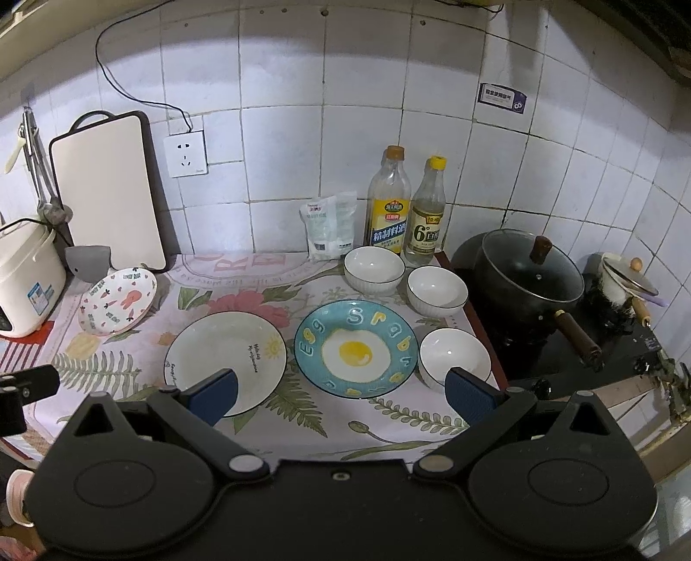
Query: which is bigger, the white bowl at pixel <375, 269> or the wall socket, in real life?
Result: the white bowl
Query: is the wall socket left or right of the teal-rimmed plate at pixel <356, 349> in this picture?
Result: left
Query: On the image's horizontal axis, does the white bowl at pixel <375, 269> fall left or right of the wall socket?
Result: right
Query: In this photo, which way must the wall socket travel vertically to reach the white bowl at pixel <375, 269>: up or down?
Result: down
Query: In the image, should the teal-rimmed plate at pixel <356, 349> move up or down to reach the wall socket?
Result: up
